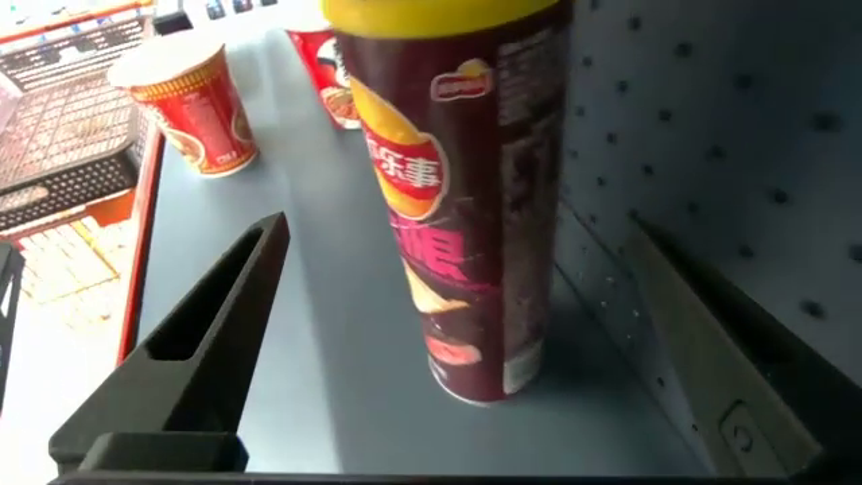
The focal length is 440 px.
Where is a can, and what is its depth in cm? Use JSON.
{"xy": [455, 61], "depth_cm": 10.1}
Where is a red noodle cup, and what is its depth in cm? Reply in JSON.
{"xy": [171, 73], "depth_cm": 33.5}
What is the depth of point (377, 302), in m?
0.30
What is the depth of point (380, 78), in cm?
10.9
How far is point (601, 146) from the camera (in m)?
0.20
